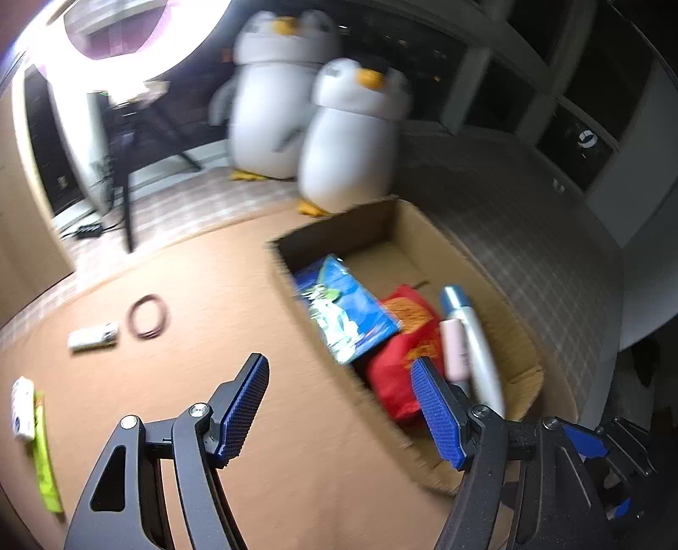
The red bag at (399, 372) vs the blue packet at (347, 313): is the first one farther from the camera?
Nope.

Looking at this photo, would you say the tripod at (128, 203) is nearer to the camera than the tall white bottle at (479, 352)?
Nope.

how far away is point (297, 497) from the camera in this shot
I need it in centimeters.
Around 16.7 centimeters.

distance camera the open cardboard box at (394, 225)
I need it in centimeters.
Its depth is about 31.4 centimeters.

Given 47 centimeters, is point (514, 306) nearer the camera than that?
Yep.

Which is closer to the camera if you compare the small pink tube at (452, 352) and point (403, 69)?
The small pink tube at (452, 352) is nearer the lens.

